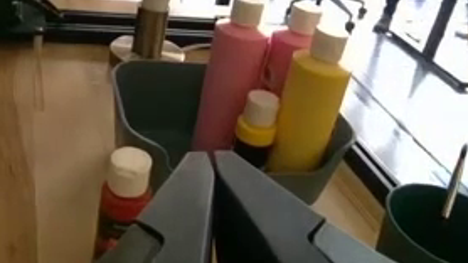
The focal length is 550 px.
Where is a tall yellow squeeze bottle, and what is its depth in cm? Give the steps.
Location: (319, 80)
Opposite edges: (291, 170), (333, 28)
Apparent size = √((333 − 291)² + (170 − 28)²) = 148 px
Physical size ≈ 12.7 cm
Distance from the camera = focal length × physical size / apparent size = 550 × 12.7 / 148 = 47.2 cm
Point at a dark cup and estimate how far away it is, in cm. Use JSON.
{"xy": [465, 248], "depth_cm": 35.7}
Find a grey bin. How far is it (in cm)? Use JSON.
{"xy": [154, 85], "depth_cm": 54.3}
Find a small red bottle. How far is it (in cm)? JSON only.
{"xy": [125, 193], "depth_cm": 35.2}
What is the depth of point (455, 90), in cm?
293.2
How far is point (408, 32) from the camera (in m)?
3.477
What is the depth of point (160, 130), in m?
0.565
